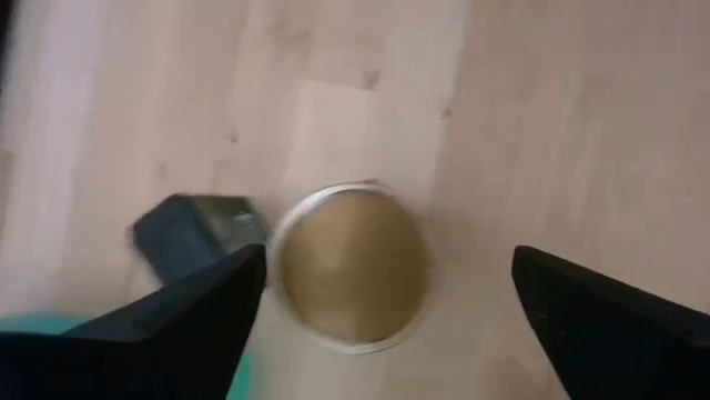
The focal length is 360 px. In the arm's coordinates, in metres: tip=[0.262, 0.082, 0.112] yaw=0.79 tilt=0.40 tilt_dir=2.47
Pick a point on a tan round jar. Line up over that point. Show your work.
Tan round jar: at (354, 267)
Spot straight below the gripper: (389, 261)
Offset right in the image ≈ -0.011 m
Offset up in the image ≈ -0.001 m
Image right, in the arm's axes = (cos(yaw), sin(yaw)) = (cos(0.79), sin(0.79)) = (0.704, 0.710)
Image up, in the arm's axes = (-sin(yaw), cos(yaw)) = (-0.710, 0.704)
Move = offset right × image right + offset up × image up = -0.011 × (0.704, 0.710) + (-0.001) × (-0.710, 0.704) = (-0.007, -0.009) m
Target = tip + move = (0.262, 0.082) + (-0.007, -0.009) = (0.255, 0.073) m
Length of the move = √((-0.007)² + (-0.009)²) = 0.011 m
Lined up before the move (within 0.02 m)? 0.011 < 0.02, so yes
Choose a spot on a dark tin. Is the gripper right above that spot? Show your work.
Dark tin: at (195, 227)
Spot straight below the gripper: (389, 261)
Offset right in the image ≈ -0.081 m
Offset up in the image ≈ 0.012 m
Image right, in the arm's axes = (cos(yaw), sin(yaw)) = (cos(0.79), sin(0.79)) = (0.704, 0.710)
Image up, in the arm's axes = (-sin(yaw), cos(yaw)) = (-0.710, 0.704)
Move = offset right × image right + offset up × image up = -0.081 × (0.704, 0.710) + 0.012 × (-0.710, 0.704) = (-0.066, -0.049) m
Target = tip + move = (0.262, 0.082) + (-0.066, -0.049) = (0.196, 0.033) m
Length of the move = √((-0.066)² + (-0.049)²) = 0.082 m
Lined up (within 0.02 m)? 0.082 ≥ 0.02, so no
